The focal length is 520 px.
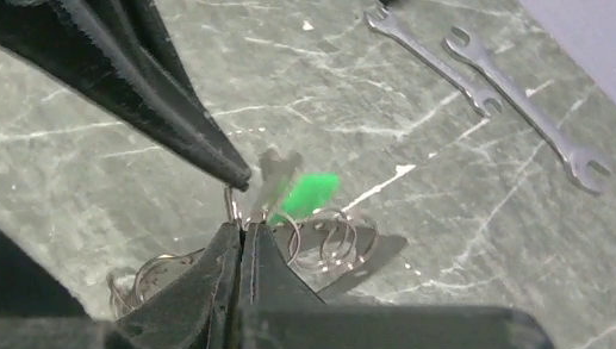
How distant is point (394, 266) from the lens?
44.5 cm

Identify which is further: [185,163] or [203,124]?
[185,163]

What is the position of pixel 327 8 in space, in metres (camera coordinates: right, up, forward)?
(0.019, 0.175, 0.548)

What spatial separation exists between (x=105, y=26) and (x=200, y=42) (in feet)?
1.237

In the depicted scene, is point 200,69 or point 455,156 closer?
point 200,69

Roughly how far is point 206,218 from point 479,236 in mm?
246

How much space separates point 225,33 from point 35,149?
20.7 centimetres

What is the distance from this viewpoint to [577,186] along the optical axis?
537 millimetres

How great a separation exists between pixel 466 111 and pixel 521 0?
0.199 metres

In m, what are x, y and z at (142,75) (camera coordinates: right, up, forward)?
(-0.039, 0.023, 0.119)

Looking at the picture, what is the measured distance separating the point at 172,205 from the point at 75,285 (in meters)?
0.094

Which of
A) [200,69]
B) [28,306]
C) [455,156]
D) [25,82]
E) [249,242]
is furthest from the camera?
[455,156]

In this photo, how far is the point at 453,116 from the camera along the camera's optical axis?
0.533 m

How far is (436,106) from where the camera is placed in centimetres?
53.2

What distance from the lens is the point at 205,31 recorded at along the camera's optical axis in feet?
1.623

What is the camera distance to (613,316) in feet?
1.588

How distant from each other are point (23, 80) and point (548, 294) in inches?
19.52

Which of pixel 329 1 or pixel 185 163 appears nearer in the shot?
pixel 185 163

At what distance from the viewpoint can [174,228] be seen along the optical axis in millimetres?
406

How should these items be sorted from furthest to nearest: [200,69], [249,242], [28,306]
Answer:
1. [200,69]
2. [28,306]
3. [249,242]

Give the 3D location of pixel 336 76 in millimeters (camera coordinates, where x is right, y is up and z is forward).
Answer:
(27, 97, 514)

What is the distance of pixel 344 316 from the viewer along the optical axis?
0.112ft

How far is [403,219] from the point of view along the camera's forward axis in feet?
1.531
